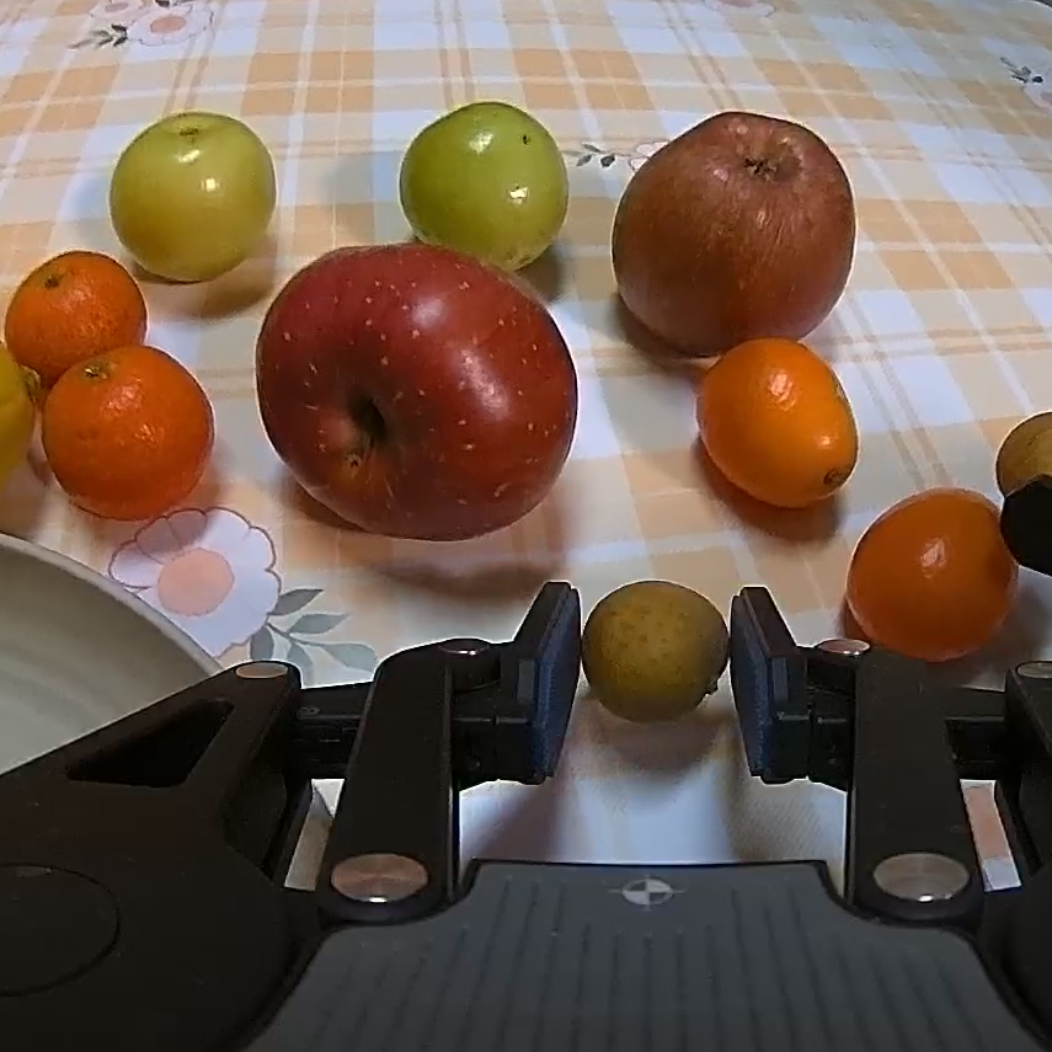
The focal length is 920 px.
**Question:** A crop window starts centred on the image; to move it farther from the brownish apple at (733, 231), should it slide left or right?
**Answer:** Left.

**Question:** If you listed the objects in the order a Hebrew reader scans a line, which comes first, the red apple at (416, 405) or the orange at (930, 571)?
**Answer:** The orange.

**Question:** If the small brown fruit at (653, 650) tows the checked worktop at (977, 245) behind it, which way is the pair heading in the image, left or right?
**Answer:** Left.

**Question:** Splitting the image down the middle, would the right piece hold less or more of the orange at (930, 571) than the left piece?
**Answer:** More.

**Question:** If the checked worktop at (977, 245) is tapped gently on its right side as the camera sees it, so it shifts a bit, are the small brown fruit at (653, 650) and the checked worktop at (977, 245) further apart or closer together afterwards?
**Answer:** Closer together.

